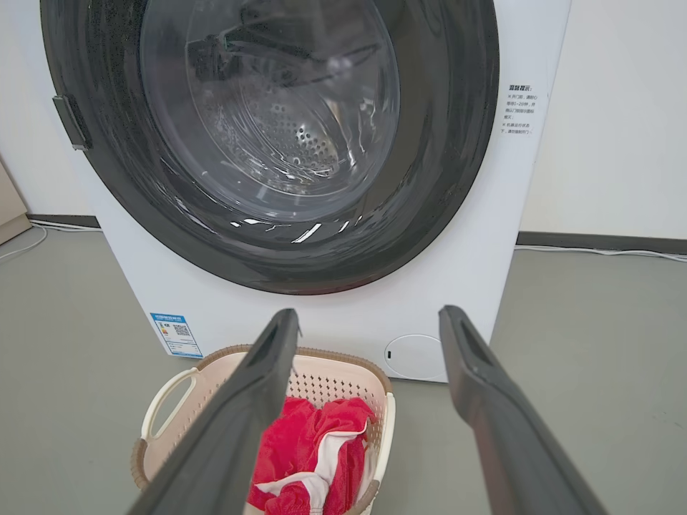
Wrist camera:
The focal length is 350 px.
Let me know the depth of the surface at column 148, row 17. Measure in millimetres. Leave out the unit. 414
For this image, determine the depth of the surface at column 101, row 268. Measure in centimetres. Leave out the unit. 110.6
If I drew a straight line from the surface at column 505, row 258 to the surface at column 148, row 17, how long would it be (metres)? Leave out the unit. 0.507
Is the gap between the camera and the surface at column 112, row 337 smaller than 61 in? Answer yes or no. Yes.
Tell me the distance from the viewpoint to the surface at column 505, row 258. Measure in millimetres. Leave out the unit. 463
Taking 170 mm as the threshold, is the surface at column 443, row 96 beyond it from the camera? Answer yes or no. Yes.
